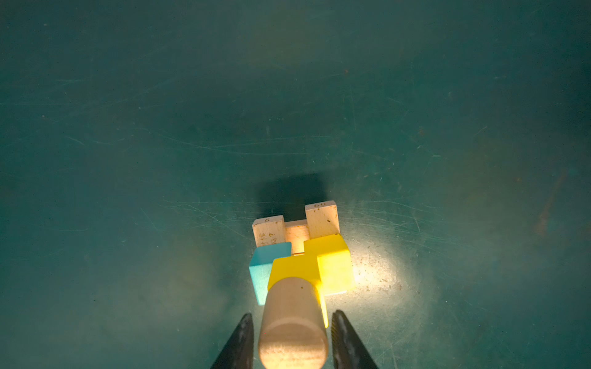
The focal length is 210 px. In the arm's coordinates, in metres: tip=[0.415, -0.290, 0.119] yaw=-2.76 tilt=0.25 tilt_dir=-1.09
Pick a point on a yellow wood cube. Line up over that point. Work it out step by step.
Yellow wood cube: at (334, 265)
Going straight down, the gripper lands at: (289, 323)
Offset right in the picture ≈ 0.029 m
Offset up in the picture ≈ 0.000 m
Picture right, in the arm's axes = (cos(yaw), sin(yaw)) = (cos(-2.76), sin(-2.76)) = (-0.928, -0.372)
Picture up, in the arm's axes = (-sin(yaw), cos(yaw)) = (0.372, -0.928)
Move = offset right × picture right + offset up × picture up = 0.029 × (-0.928, -0.372) + 0.000 × (0.372, -0.928) = (-0.027, -0.011) m
Target = tip + move = (0.415, -0.290) + (-0.027, -0.011) = (0.388, -0.301) m
Distance to move = √((-0.027)² + (-0.011)²) = 0.029 m
Lined up already (within 0.02 m)? 0.029 ≥ 0.02, so no
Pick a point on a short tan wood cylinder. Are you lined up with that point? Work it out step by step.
Short tan wood cylinder: at (292, 297)
Going straight down, the gripper lands at: (289, 323)
Offset right in the picture ≈ 0.001 m
Offset up in the picture ≈ 0.014 m
Picture right, in the arm's axes = (cos(yaw), sin(yaw)) = (cos(-2.76), sin(-2.76)) = (-0.928, -0.372)
Picture up, in the arm's axes = (-sin(yaw), cos(yaw)) = (0.372, -0.928)
Move = offset right × picture right + offset up × picture up = 0.001 × (-0.928, -0.372) + 0.014 × (0.372, -0.928) = (0.004, -0.013) m
Target = tip + move = (0.415, -0.290) + (0.004, -0.013) = (0.419, -0.303) m
Distance to move = √(0.004² + (-0.013)²) = 0.014 m
Lined up (within 0.02 m)? 0.014 < 0.02, so yes
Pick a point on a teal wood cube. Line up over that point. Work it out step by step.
Teal wood cube: at (265, 266)
Going straight down, the gripper lands at: (289, 323)
Offset right in the picture ≈ -0.018 m
Offset up in the picture ≈ 0.000 m
Picture right, in the arm's axes = (cos(yaw), sin(yaw)) = (cos(-2.76), sin(-2.76)) = (-0.928, -0.372)
Picture up, in the arm's axes = (-sin(yaw), cos(yaw)) = (0.372, -0.928)
Move = offset right × picture right + offset up × picture up = -0.018 × (-0.928, -0.372) + 0.000 × (0.372, -0.928) = (0.017, 0.007) m
Target = tip + move = (0.415, -0.290) + (0.017, 0.007) = (0.432, -0.283) m
Distance to move = √(0.017² + 0.007²) = 0.018 m
Lined up already (within 0.02 m)? 0.018 < 0.02, so yes
